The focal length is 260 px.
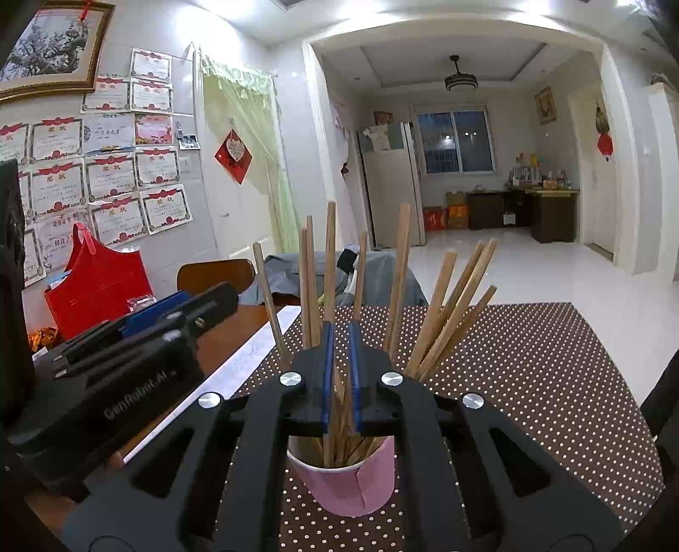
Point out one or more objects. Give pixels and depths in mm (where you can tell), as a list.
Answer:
- red bag (96, 289)
- brown polka-dot tablecloth (531, 374): 266 mm

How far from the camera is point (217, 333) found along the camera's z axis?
1.763 feet

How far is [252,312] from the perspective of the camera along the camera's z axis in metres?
0.622

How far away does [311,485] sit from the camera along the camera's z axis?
13.6 centimetres

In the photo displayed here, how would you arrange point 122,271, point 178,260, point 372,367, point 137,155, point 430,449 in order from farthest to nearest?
point 178,260 > point 137,155 > point 122,271 > point 372,367 > point 430,449

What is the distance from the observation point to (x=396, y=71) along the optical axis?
3.044 meters

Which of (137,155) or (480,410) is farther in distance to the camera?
(137,155)

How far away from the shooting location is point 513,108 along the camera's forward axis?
316.0 cm

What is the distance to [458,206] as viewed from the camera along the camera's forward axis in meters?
3.937

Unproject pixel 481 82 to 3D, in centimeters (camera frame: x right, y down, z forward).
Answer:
(238.3, -304.4, 310.6)

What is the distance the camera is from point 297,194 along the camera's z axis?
89.33 inches

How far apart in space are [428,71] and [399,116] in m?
1.048

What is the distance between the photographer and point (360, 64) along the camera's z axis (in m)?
2.707

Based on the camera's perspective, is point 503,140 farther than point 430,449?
Yes

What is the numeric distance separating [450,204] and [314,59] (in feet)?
10.285

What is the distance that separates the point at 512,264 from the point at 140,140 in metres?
3.106

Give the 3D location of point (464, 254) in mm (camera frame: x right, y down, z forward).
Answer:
(1489, -133, 2848)

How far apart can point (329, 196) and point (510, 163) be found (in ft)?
11.453
